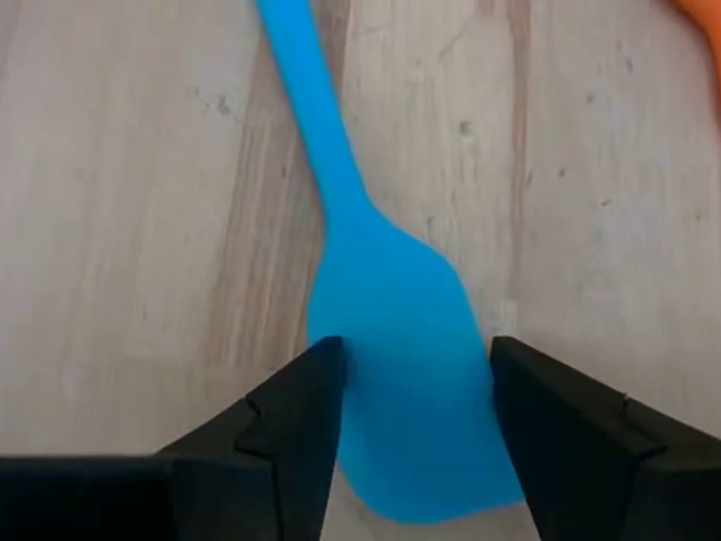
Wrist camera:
> Looking at the image, how far left or right of the fingertips is the blue spatula at (401, 338)?
With respect to the gripper tips, the lateral displacement of the blue spatula at (401, 338) is 3 mm to the left.
> distance from camera to the blue spatula at (401, 338)?
The blue spatula at (401, 338) is at a depth of 104 mm.
